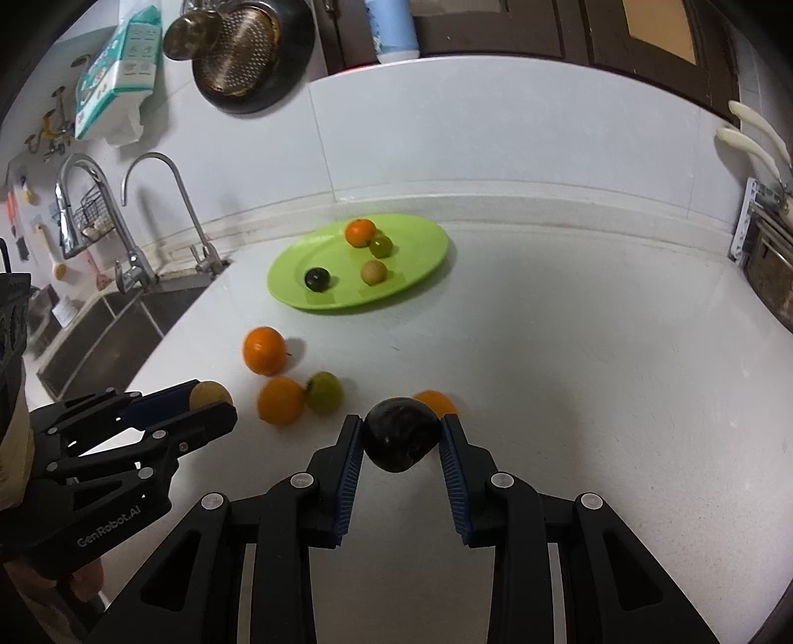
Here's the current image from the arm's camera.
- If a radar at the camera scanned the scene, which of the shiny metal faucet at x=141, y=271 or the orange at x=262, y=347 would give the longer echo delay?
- the shiny metal faucet
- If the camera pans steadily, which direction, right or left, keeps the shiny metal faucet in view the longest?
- left
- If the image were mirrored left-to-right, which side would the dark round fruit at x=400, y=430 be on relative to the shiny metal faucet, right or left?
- left
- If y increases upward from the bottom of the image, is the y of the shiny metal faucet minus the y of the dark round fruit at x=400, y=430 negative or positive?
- positive
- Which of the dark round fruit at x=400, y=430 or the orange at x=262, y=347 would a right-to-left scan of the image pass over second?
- the orange
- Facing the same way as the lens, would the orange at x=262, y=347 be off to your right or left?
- left
